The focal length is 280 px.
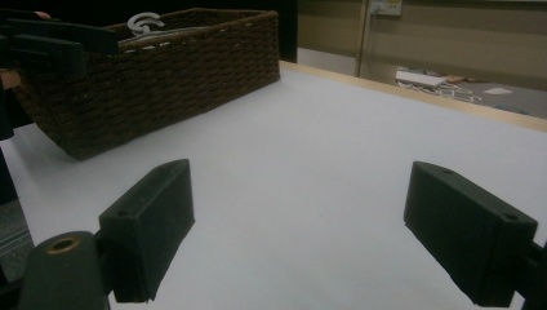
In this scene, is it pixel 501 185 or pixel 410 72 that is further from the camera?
pixel 410 72

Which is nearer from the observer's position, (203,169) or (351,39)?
(203,169)

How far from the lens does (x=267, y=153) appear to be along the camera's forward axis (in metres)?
0.347

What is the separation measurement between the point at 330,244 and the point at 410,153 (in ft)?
0.564

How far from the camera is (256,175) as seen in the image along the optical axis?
12.24 inches

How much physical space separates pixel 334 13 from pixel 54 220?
1910 millimetres

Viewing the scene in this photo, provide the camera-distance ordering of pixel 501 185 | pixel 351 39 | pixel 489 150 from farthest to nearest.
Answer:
pixel 351 39, pixel 489 150, pixel 501 185

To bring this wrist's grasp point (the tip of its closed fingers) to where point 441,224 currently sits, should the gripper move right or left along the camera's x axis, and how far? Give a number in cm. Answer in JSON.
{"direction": "right", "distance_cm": 4.1}

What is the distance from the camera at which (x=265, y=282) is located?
0.206m

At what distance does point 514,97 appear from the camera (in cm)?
192.9

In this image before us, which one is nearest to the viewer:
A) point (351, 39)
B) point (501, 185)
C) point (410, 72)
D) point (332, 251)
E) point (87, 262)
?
point (87, 262)

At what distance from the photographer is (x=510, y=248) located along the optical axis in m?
0.066

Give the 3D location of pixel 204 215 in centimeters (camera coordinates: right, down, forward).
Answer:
(-6.4, 5.6, 26.6)

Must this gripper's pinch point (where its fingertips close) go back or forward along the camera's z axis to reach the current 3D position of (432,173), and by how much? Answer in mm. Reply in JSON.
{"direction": "back", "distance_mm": 25}

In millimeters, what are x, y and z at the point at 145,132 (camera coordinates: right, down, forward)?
(-181, -34, 397)

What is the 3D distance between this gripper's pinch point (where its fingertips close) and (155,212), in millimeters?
56

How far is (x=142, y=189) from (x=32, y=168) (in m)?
0.373

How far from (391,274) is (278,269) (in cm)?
8.4

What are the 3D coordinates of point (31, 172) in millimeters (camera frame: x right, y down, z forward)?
(-292, 20, 337)

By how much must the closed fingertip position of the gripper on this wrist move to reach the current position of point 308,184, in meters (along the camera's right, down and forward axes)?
(0.029, 0.021, 0.181)

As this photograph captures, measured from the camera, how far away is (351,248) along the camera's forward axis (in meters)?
0.225

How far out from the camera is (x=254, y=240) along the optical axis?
238 mm

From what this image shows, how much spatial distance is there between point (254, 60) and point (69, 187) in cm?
33.8

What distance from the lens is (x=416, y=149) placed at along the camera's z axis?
33.7 cm

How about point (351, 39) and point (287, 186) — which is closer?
point (287, 186)

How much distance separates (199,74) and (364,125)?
0.255 meters

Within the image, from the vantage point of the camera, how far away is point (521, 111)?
1.744 m
